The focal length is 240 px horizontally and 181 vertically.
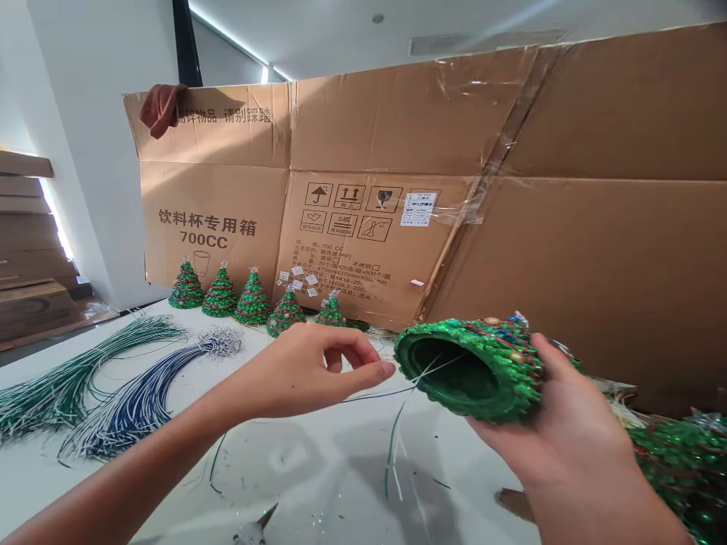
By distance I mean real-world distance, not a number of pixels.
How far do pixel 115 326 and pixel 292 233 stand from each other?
530mm

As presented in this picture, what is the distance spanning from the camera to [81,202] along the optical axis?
0.94m

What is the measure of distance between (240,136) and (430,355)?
2.167 ft

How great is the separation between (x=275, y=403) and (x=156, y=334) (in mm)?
488

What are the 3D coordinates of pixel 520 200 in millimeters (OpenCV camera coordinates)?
(251, -160, 490)

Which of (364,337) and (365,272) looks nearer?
(364,337)

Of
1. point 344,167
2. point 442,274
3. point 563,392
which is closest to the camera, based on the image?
point 563,392

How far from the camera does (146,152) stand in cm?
51.5

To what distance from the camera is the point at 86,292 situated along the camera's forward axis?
1.46m

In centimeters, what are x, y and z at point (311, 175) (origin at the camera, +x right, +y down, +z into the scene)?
(-11.5, -28.8, 52.3)

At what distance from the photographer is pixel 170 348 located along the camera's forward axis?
0.43 m

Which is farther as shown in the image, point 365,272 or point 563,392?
point 365,272

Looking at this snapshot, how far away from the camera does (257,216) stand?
22.63 inches

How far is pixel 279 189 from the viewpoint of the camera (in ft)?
1.79

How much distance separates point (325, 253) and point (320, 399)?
1.478 ft

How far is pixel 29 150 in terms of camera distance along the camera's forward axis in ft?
2.94

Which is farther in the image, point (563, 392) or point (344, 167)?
point (344, 167)

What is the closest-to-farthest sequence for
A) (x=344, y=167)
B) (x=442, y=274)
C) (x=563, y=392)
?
(x=563, y=392) → (x=344, y=167) → (x=442, y=274)

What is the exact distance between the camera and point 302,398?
16.1 centimetres

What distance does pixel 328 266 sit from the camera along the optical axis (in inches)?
23.03

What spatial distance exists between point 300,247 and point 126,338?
1.532 feet

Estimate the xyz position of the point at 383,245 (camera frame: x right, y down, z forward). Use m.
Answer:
(0.037, -0.076, 0.546)

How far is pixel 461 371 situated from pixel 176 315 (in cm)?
63.2
